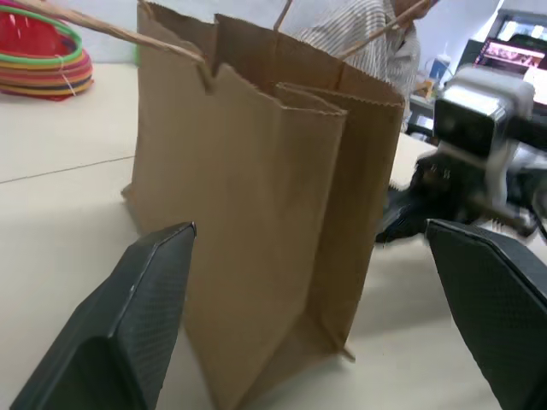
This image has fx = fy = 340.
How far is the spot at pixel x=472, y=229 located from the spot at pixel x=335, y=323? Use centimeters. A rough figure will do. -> About 13 centimeters.
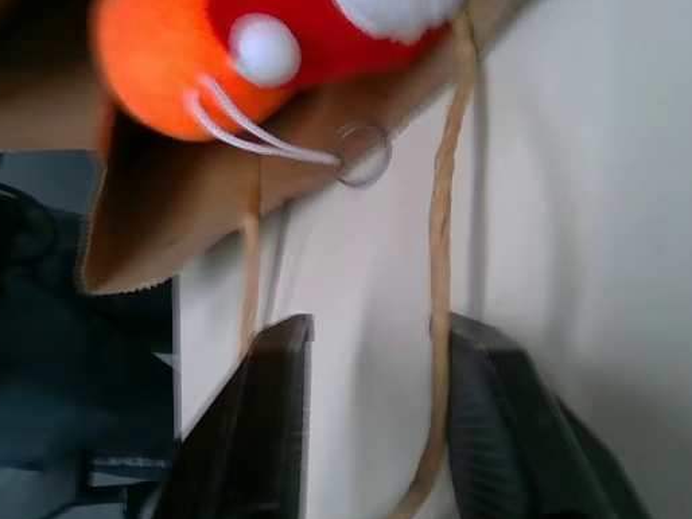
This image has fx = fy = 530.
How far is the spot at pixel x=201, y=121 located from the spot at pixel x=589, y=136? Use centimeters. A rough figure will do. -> About 8 centimeters.
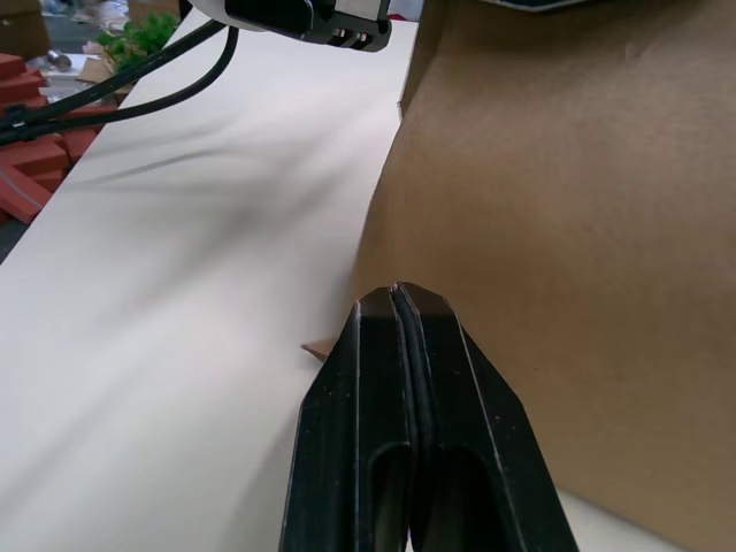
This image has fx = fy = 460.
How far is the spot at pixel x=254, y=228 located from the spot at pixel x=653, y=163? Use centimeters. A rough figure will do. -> About 16 centimeters.
